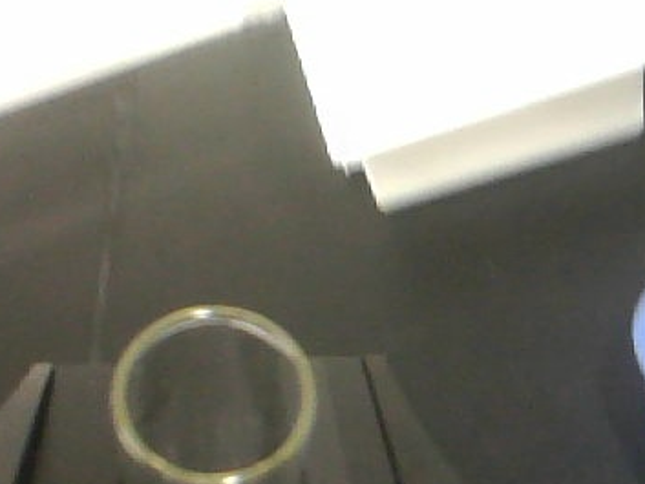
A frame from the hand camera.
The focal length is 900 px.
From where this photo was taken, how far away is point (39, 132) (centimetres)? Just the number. 66.3
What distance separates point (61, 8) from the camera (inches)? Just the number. 25.7
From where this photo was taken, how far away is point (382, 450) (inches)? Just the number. 3.8
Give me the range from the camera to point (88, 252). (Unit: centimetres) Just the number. 52.7
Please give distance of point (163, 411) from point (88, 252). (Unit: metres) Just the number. 0.449
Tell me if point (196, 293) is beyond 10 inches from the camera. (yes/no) Yes.
